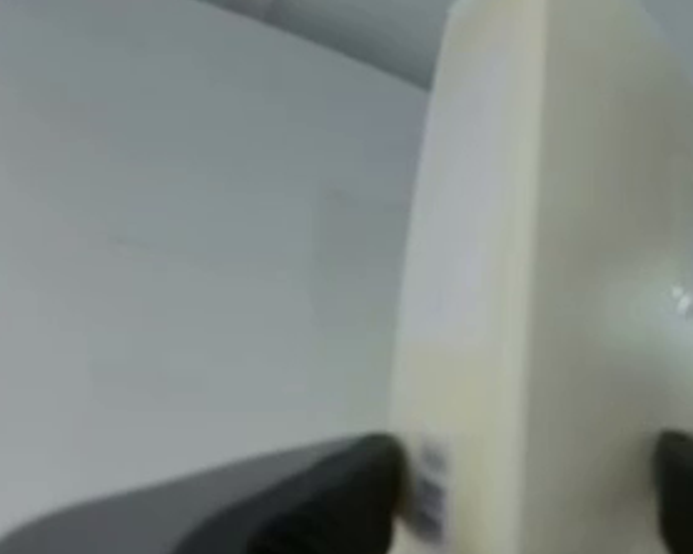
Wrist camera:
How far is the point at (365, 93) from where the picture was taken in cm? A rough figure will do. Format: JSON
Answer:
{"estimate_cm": 39}
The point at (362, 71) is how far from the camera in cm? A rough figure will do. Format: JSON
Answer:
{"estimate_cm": 42}
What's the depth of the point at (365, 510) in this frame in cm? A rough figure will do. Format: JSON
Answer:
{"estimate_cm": 8}
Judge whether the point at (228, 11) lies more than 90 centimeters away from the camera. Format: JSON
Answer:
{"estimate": false}
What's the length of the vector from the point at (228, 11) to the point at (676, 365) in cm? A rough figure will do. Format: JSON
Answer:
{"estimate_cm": 48}
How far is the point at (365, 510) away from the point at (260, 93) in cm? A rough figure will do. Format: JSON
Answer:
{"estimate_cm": 32}
